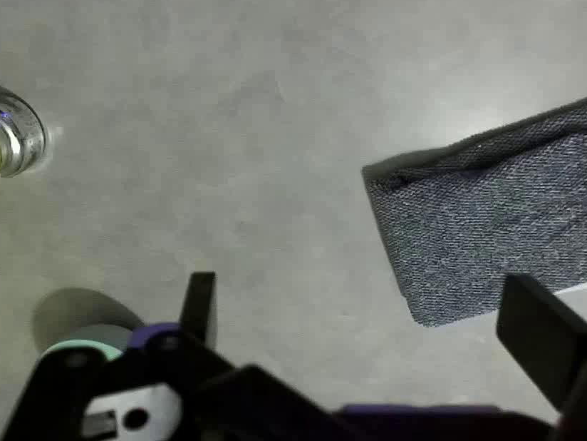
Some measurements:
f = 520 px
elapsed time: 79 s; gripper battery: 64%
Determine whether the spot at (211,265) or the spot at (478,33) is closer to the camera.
Going with the spot at (478,33).
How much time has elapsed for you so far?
79 seconds
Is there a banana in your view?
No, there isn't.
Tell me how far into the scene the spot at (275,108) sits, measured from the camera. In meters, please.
0.500 metres from the camera.
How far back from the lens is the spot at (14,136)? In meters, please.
The depth is 0.495 metres.
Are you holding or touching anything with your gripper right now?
No, the space between my gripper's fingers looks empty.
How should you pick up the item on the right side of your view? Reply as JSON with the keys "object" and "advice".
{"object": "folded dark grey cloth", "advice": "Pinch a folded edge or corner between the fingers and lift slowly so it stays folded."}
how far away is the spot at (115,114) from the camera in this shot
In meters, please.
0.519 metres.
